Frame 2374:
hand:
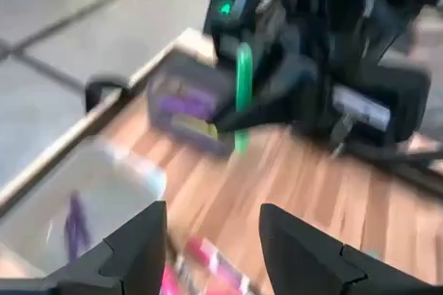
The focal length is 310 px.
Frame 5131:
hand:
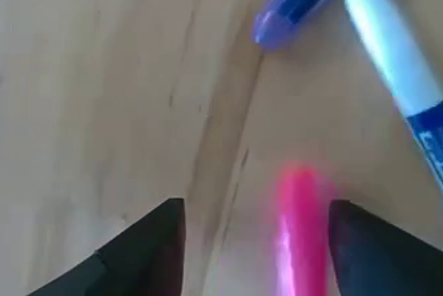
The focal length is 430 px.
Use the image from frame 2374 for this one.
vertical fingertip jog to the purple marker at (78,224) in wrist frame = Down by 18 cm
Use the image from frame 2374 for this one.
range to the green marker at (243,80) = 23 cm
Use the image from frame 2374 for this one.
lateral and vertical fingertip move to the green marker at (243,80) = Right by 3 cm / up by 4 cm
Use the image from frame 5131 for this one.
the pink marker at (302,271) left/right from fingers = Right by 1 cm
